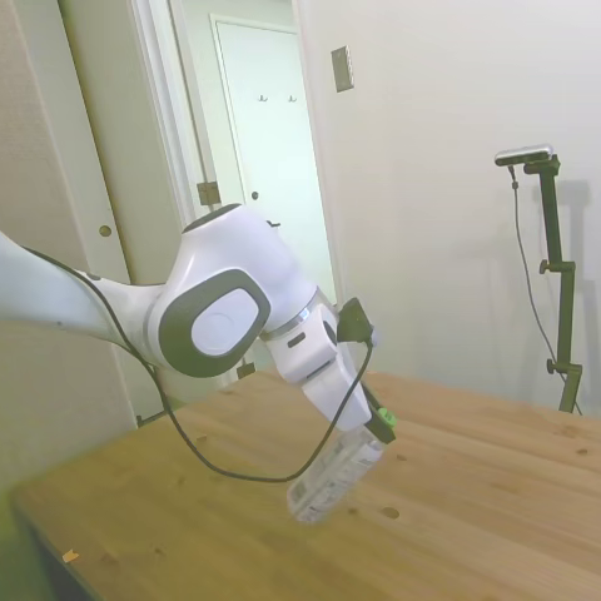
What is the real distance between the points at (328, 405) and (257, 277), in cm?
14.8
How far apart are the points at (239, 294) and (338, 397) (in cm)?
14.2
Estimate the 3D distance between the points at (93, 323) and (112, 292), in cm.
3.7
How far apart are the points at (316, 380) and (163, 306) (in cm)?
16.1
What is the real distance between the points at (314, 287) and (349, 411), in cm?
14.2
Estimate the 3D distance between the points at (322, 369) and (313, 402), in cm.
3.4
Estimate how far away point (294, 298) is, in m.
0.519
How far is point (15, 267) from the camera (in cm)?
42.8
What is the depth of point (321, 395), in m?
0.498
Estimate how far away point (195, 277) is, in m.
0.463
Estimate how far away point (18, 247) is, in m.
0.436
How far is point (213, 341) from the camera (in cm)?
45.2
